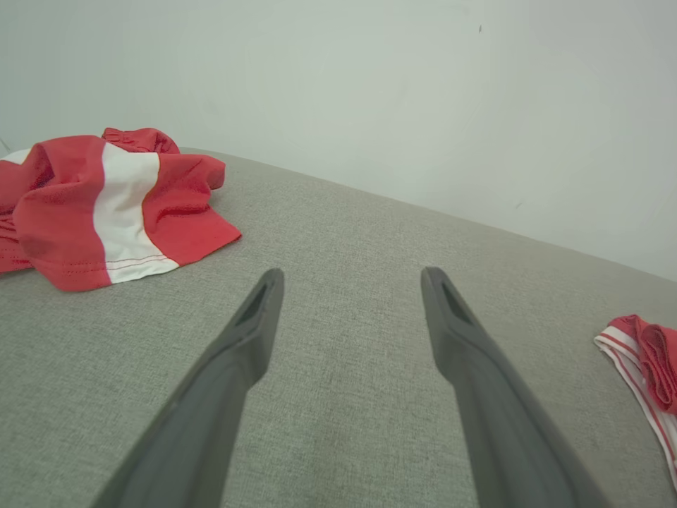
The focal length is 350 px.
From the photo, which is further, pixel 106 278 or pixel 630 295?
pixel 630 295

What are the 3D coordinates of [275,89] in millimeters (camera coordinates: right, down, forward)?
(-109, -286, 600)

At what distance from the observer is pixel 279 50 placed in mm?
573

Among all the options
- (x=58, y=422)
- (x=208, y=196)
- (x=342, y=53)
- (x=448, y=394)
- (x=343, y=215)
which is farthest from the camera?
(x=342, y=53)

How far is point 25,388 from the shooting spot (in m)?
0.17

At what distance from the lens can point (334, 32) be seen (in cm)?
55.2

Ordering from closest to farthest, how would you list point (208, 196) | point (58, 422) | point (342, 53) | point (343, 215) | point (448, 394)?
point (58, 422) → point (448, 394) → point (208, 196) → point (343, 215) → point (342, 53)

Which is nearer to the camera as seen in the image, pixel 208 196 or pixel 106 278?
pixel 106 278

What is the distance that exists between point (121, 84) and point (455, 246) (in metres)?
0.66

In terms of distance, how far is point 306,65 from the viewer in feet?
1.90

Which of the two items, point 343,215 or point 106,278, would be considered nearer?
point 106,278

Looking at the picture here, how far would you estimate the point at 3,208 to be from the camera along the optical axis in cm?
24.1

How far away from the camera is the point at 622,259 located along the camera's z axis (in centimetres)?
65.4

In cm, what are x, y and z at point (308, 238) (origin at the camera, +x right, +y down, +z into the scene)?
(-2.8, -1.4, 32.3)

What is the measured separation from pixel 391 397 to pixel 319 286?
0.336 ft

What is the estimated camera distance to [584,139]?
569 mm

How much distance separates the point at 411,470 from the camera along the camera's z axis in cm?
17.5

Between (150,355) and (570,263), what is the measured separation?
46.7 centimetres

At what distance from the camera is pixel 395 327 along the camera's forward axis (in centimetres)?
24.9

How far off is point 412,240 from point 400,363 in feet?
0.55

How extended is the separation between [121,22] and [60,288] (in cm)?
58.2

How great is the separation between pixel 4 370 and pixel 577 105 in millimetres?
757

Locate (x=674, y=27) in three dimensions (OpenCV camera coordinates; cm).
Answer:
(51.4, -35.0, 48.1)
